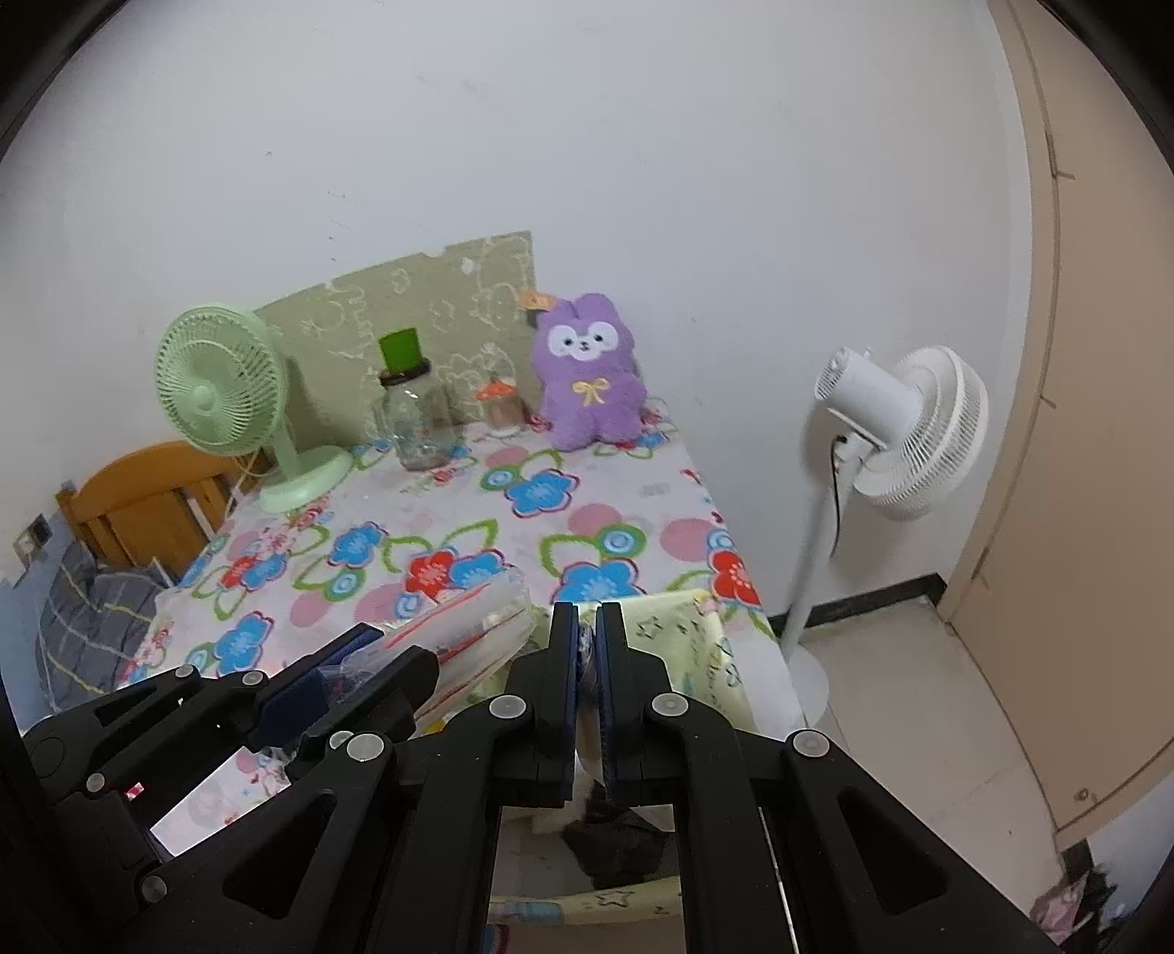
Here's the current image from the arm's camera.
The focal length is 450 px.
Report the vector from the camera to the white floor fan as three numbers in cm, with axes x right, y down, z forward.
(47.7, -12.0, 51.4)
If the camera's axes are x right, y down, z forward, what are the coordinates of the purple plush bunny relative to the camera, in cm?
(1.2, -13.7, 54.8)
